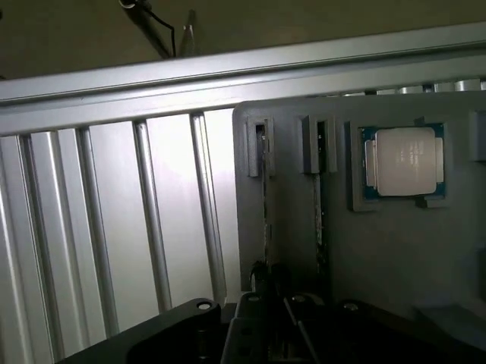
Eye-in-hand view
Tell me how far it is between the processor chip @ (403, 159) and the grey holder @ (381, 251). In centimeters, please. A rough figure will do. Around 6 centimeters, point to point.
Set the gripper width for the processor chip @ (403, 159): how wide is it, in centimeters? A rough figure will do. Somewhere near 5 centimeters.
Quick one: depth of the grey holder @ (381, 251), in centimeters? A rough figure will do. The grey holder @ (381, 251) sits about 20 centimeters away.
